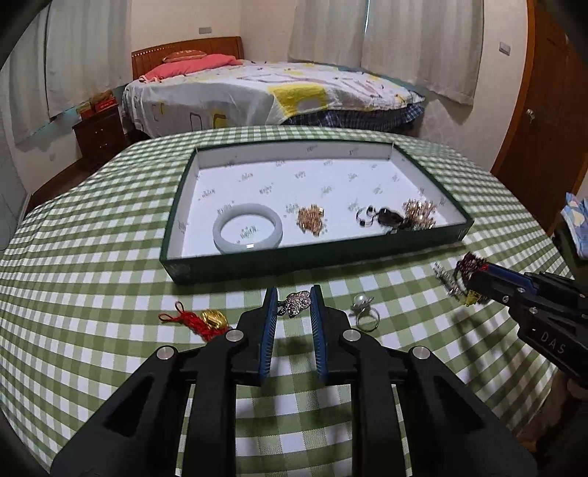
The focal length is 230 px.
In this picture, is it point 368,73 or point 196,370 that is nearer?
point 196,370

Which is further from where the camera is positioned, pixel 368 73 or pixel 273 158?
pixel 368 73

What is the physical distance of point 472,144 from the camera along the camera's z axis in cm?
119.3

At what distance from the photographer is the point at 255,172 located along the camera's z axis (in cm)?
30.7

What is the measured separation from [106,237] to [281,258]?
0.733 feet

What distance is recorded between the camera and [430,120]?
134.0 centimetres

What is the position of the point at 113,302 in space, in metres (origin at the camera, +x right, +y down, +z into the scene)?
(-0.168, 0.061, 0.154)

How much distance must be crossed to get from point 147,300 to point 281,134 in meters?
0.421

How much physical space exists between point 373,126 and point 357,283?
1023mm

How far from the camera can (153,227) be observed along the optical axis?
22.4 centimetres

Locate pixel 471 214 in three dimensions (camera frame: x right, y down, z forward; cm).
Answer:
(28.4, -3.6, 28.1)

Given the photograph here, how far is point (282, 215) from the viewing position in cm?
24.5

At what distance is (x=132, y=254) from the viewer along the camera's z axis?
0.638 ft

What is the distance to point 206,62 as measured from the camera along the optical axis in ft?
4.884

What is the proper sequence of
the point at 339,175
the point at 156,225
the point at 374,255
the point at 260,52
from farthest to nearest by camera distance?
the point at 260,52 > the point at 339,175 > the point at 156,225 > the point at 374,255

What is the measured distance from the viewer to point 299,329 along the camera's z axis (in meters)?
0.159

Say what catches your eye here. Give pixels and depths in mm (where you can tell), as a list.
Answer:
- brooch (294, 307): 126 mm
- tablecloth (91, 257)

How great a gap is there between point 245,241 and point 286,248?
0.209ft
